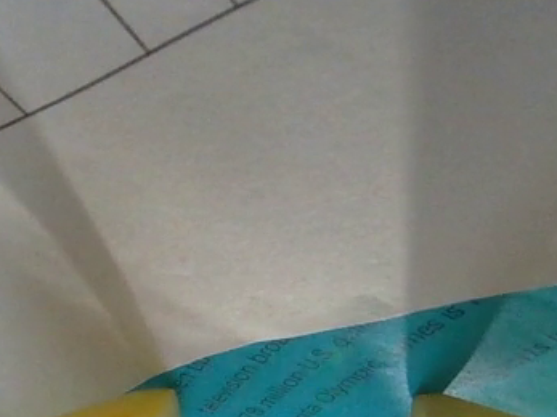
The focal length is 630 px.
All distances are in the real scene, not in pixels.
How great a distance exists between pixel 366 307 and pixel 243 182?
0.023 m

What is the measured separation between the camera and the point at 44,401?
0.103 m

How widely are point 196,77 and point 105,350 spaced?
0.161 feet

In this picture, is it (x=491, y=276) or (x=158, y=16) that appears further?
(x=491, y=276)

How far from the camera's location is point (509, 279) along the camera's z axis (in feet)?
0.249

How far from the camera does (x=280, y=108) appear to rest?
0.061m

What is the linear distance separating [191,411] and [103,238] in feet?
0.114

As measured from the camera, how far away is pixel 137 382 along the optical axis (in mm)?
95

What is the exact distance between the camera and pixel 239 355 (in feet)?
0.280

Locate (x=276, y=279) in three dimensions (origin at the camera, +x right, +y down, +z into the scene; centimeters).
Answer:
(0.0, 0.9, 7.7)

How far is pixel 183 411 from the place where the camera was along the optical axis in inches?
3.78

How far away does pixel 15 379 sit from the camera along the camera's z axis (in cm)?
9.9

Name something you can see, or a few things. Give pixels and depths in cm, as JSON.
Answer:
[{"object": "buckled white sheet", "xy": [387, 130], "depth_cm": 6.2}]

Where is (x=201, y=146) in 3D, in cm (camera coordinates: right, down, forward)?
(-0.8, -0.6, 6.5)

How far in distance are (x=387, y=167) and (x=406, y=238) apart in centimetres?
1.1

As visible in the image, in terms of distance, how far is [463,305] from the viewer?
0.079 m

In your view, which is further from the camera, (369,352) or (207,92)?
(369,352)
